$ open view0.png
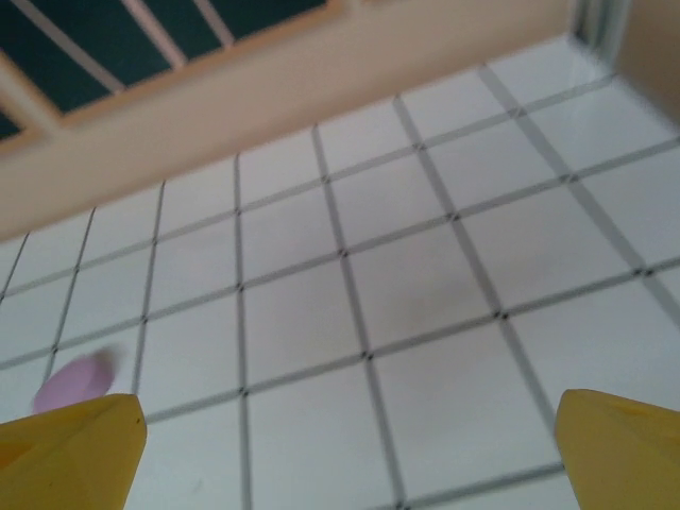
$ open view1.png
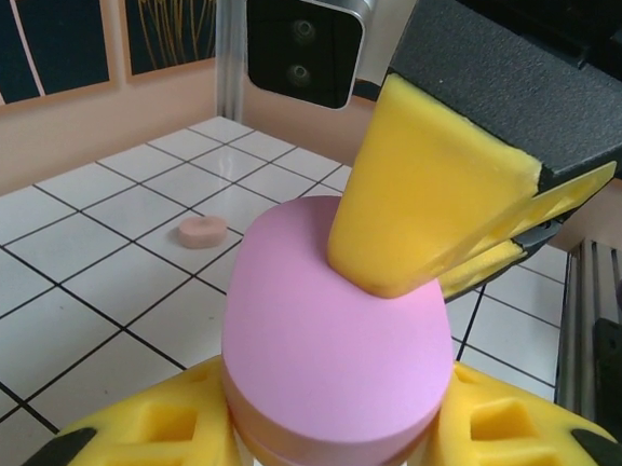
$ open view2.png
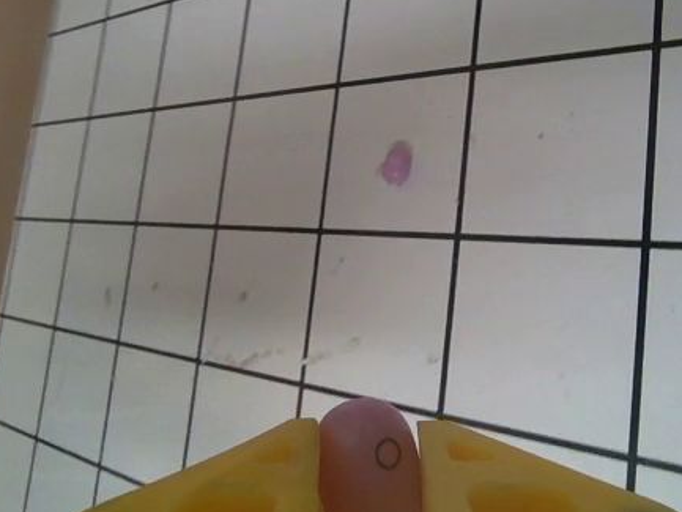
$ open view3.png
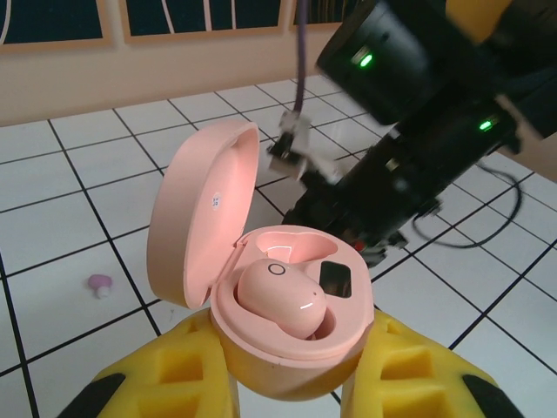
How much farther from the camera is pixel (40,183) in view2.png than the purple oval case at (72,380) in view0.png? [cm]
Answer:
29.0
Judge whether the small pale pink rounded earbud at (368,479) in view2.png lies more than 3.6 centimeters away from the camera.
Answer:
Yes
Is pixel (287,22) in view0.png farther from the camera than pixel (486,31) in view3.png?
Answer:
No
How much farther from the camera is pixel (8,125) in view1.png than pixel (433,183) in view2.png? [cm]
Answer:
19.1
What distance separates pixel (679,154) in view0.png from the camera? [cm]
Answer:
33.1
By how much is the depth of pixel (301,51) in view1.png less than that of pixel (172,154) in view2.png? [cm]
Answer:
36.8
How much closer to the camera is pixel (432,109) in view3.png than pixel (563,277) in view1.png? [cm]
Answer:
38.3
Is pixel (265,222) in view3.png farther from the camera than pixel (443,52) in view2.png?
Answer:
Yes
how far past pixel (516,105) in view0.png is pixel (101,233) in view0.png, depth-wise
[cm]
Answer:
7.8
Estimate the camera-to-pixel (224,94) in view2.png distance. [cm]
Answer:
48.5
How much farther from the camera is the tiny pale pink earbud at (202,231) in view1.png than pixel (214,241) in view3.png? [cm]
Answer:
43.2
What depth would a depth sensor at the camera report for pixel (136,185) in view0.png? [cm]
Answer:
52.7
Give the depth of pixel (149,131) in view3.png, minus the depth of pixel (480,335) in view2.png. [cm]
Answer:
21.9
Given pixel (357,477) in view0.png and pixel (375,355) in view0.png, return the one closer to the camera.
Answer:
pixel (357,477) in view0.png
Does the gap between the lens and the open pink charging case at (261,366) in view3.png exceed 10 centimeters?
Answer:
No
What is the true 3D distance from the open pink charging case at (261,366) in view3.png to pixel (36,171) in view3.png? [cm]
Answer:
50.0
